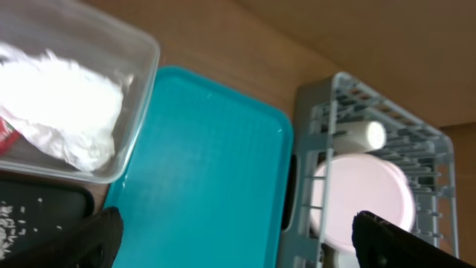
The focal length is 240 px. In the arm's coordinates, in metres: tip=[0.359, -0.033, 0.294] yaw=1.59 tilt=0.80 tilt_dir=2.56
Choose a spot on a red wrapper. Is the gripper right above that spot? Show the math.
Red wrapper: at (6, 139)
Going straight down, the gripper lands at: (133, 187)
Gap right in the picture ~ -0.147 m
Gap up in the picture ~ 0.058 m
Picture right, in the arm's axes = (cos(yaw), sin(yaw)) = (cos(1.59), sin(1.59)) = (-0.019, 1.000)
Picture up, in the arm's axes = (-sin(yaw), cos(yaw)) = (-1.000, -0.019)
Move = gap right * picture right + gap up * picture up = -0.147 * (-0.019, 1.000) + 0.058 * (-1.000, -0.019) = (-0.055, -0.148) m
Goal = tip + move = (0.359, -0.033) + (-0.055, -0.148) = (0.304, -0.181) m
Distance to move = sqrt((-0.055)**2 + (-0.148)**2) = 0.158 m
Lined up (within 0.02 m)? 0.158 >= 0.02, so no
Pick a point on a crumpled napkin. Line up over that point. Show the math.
Crumpled napkin: at (67, 118)
Going straight down, the gripper lands at: (133, 187)
Gap right in the picture ~ -0.089 m
Gap up in the picture ~ 0.087 m
Picture right, in the arm's axes = (cos(yaw), sin(yaw)) = (cos(1.59), sin(1.59)) = (-0.019, 1.000)
Picture up, in the arm's axes = (-sin(yaw), cos(yaw)) = (-1.000, -0.019)
Move = gap right * picture right + gap up * picture up = -0.089 * (-0.019, 1.000) + 0.087 * (-1.000, -0.019) = (-0.085, -0.091) m
Goal = tip + move = (0.359, -0.033) + (-0.085, -0.091) = (0.274, -0.124) m
Distance to move = sqrt((-0.085)**2 + (-0.091)**2) = 0.125 m
Lined up to begin with (within 0.02 m)? 0.125 >= 0.02, so no
